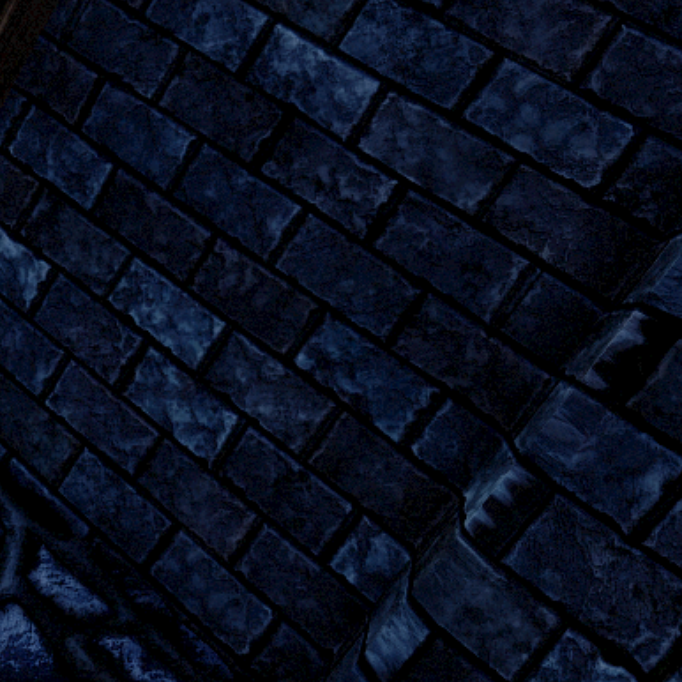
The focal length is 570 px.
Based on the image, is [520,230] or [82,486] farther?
[82,486]

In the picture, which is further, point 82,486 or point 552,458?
point 82,486

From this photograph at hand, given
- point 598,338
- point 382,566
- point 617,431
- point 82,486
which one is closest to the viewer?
point 617,431

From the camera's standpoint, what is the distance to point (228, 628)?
5.14 ft

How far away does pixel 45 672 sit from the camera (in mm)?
1348

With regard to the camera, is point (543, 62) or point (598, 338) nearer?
point (598, 338)

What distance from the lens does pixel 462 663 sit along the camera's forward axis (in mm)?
1173

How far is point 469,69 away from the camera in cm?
142

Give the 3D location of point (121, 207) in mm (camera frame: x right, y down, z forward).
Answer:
(-650, -393, 1589)

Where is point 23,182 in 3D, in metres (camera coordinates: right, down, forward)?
(-0.99, -0.49, 1.64)

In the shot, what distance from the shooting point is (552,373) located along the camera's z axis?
1407 millimetres

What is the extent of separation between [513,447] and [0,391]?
1.49 meters

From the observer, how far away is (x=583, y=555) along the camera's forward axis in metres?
1.13

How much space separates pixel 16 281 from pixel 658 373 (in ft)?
5.56

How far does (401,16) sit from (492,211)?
1.80ft

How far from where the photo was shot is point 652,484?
111cm

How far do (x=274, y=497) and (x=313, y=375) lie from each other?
35 centimetres

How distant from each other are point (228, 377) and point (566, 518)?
87cm

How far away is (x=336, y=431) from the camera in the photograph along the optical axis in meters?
1.50

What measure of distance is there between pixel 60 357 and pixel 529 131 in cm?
143

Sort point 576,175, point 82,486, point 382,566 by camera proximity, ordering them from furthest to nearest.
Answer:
point 82,486
point 382,566
point 576,175

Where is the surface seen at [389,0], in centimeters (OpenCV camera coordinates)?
(12, -87, 145)

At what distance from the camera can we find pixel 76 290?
5.32 feet
